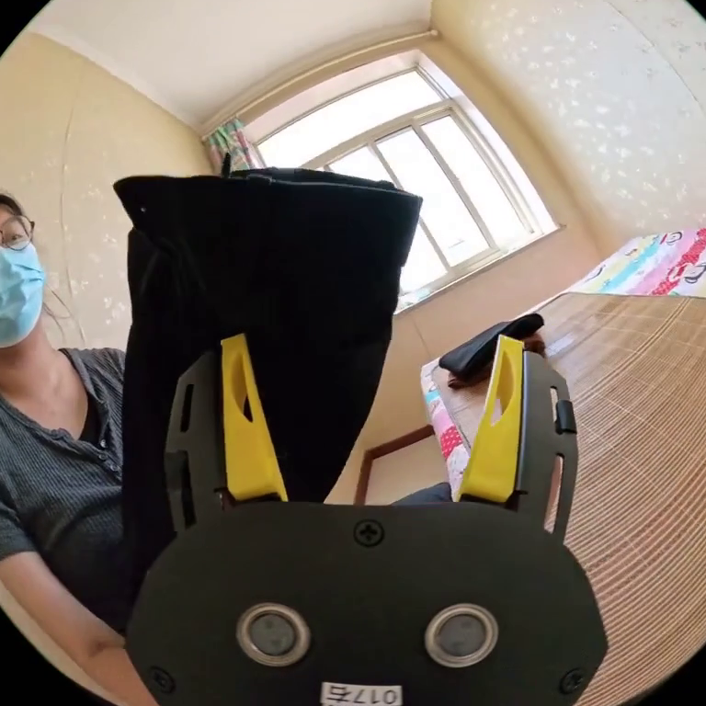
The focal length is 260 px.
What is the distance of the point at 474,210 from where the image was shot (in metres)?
1.70

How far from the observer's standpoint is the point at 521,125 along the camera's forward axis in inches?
49.45

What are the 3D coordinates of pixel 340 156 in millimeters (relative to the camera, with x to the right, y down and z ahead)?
(-120, -1629, 1774)

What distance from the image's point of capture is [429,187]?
1.73 m

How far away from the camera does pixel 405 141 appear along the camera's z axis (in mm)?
1675

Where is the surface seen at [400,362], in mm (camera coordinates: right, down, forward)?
(345, 72, 1859)

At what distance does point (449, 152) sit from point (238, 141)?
1.78m

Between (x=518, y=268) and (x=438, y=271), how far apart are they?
591 mm

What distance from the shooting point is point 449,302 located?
5.538 ft

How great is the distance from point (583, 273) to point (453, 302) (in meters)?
1.08

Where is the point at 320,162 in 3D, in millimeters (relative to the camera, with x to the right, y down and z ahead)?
(-293, -1600, 1809)

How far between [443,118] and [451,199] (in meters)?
0.83

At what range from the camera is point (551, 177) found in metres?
1.31

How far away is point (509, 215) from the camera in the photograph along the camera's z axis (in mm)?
1670

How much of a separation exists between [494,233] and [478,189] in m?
0.39

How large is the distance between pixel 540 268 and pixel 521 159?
2.874ft

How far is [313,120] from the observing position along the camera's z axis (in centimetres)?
176.5

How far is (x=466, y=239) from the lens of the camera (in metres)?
1.76
